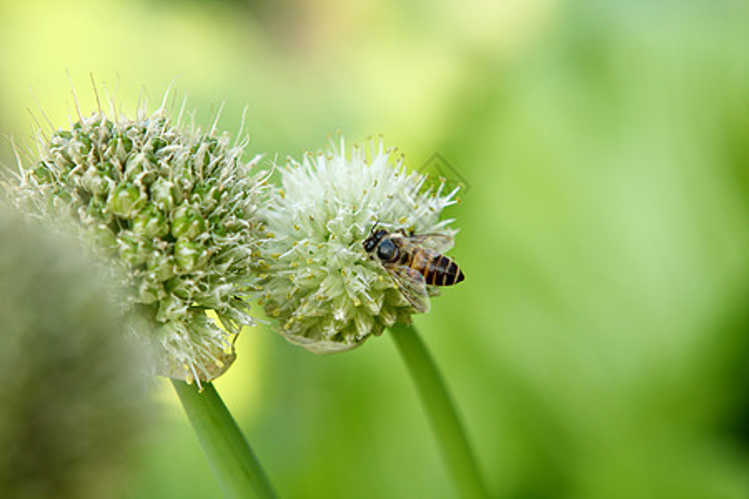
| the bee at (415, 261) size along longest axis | 1.1cm |
